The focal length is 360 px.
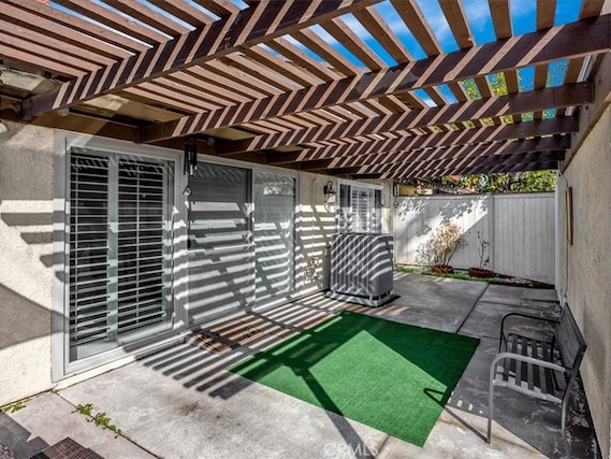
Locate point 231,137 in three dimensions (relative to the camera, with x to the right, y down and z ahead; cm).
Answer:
(-120, -150, 578)

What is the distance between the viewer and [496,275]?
10508 millimetres

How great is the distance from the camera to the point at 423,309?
278 inches

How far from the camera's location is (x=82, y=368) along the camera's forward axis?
401 centimetres

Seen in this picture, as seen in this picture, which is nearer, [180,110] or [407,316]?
[180,110]

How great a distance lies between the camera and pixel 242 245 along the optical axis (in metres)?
6.29

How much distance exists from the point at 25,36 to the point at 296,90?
6.64 ft

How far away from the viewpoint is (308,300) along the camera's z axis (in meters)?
7.56

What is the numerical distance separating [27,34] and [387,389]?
4.30 meters

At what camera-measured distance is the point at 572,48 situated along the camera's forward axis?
7.18ft

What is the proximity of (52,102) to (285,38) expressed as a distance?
7.39 ft

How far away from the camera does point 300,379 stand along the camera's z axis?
4042 millimetres

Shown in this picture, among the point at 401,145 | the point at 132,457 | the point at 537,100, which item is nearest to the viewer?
the point at 132,457

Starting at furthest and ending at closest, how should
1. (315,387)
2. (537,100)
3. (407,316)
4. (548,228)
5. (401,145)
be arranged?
(548,228) > (407,316) > (401,145) > (315,387) > (537,100)

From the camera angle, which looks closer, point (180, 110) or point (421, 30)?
point (421, 30)

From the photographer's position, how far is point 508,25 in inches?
87.7

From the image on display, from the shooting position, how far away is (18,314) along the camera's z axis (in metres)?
3.49

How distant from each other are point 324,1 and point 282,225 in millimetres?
5739

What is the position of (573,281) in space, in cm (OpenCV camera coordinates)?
(360, 69, 485)

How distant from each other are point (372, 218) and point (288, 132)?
21.5 ft

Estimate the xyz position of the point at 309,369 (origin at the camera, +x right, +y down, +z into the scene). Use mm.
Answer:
(51, 1686, 4314)

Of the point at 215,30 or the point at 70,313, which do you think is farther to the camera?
the point at 70,313

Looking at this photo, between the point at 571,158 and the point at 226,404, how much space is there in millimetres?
5540
